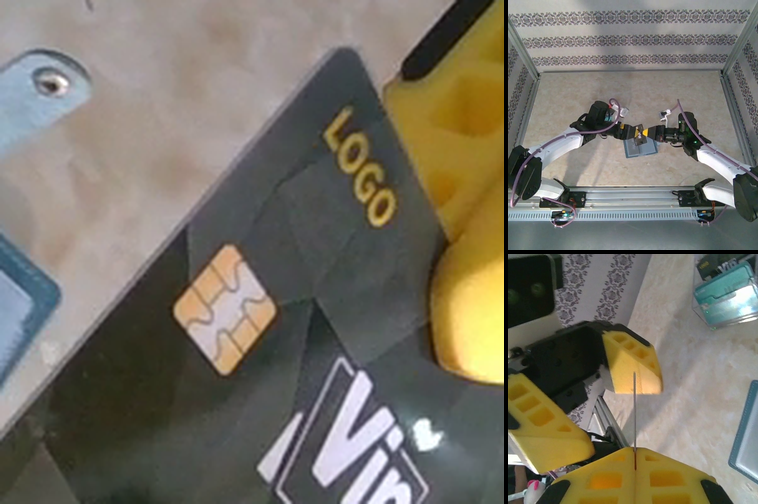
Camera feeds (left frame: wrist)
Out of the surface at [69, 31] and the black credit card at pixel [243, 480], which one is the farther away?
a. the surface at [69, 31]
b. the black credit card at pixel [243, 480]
a
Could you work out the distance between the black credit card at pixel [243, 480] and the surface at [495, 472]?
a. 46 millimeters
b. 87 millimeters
a
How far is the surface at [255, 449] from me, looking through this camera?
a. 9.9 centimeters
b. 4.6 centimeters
a
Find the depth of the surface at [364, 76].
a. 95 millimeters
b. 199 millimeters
a
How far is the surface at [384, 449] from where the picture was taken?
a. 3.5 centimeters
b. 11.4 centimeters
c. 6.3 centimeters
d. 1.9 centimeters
b
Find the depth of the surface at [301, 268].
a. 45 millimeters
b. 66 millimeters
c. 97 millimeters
c
